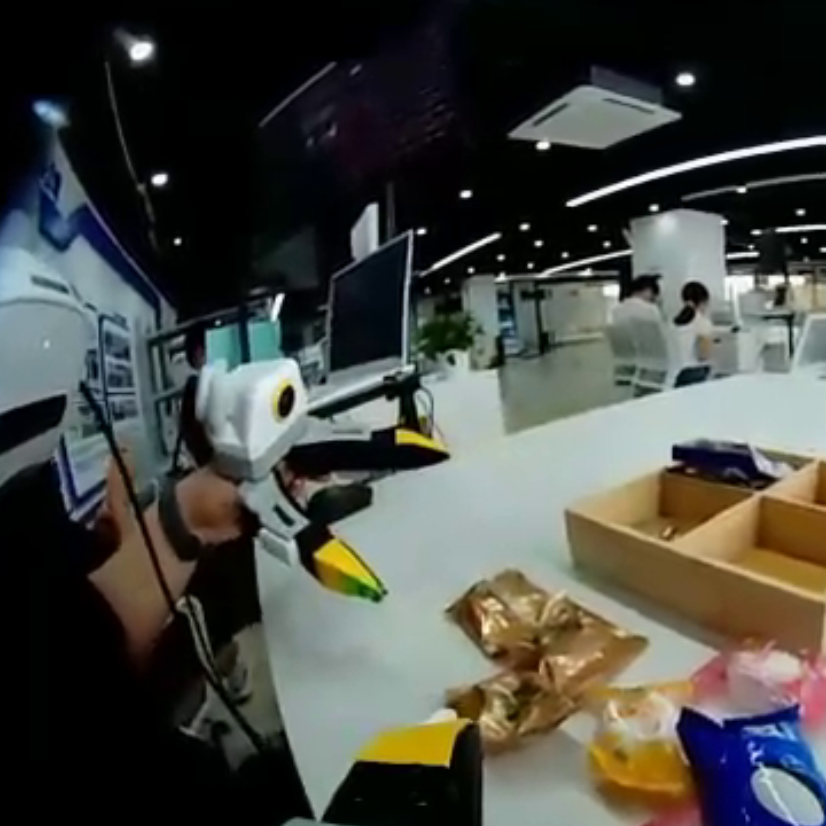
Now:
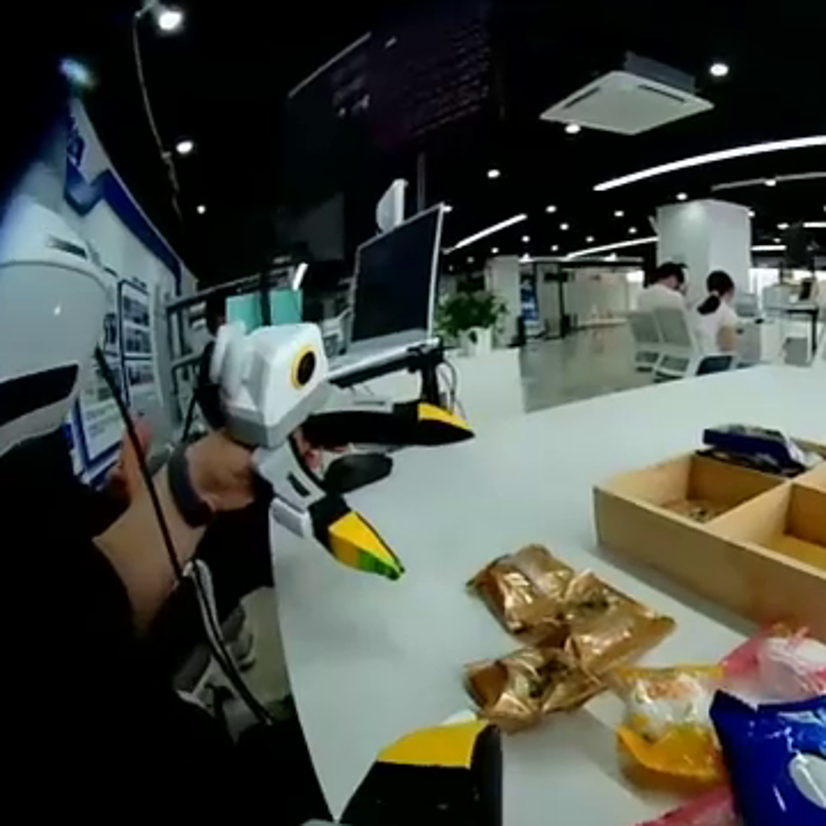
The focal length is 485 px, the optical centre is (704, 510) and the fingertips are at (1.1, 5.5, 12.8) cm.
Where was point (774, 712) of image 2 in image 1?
[739, 726]
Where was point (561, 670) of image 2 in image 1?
[536, 692]
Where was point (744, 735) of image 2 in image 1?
[711, 750]
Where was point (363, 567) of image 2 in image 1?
[348, 592]
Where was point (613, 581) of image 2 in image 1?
[587, 602]
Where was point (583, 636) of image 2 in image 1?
[558, 658]
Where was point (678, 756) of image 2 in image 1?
[648, 772]
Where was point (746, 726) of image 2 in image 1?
[713, 741]
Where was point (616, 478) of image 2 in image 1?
[587, 499]
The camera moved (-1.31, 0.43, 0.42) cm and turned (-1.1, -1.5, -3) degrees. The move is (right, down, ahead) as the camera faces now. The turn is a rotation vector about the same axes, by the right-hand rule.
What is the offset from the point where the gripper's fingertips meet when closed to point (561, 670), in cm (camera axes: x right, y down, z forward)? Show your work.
In image 1: (536, 692)
Lens distortion: too large to triangulate
Estimated depth ≈ 20.9 cm
Right of the camera ≈ -6.6 cm
Down from the camera ≈ 7.4 cm
From the fingertips = (right, down, depth) − fingertips = (-6.6, 7.4, 20.9) − (1.1, 5.5, 12.8) = (-7.7, 1.9, 8.1) cm
Would the fingertips close on that exact spot? no
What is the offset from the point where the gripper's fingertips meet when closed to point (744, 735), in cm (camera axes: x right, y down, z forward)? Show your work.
In image 1: (711, 750)
Lens distortion: too large to triangulate
Estimated depth ≈ 15.9 cm
Right of the camera ≈ 1.4 cm
Down from the camera ≈ 8.0 cm
From the fingertips = (right, down, depth) − fingertips = (1.4, 8.0, 15.9) − (1.1, 5.5, 12.8) = (0.3, 2.5, 3.1) cm
Would the fingertips close on that exact spot? no
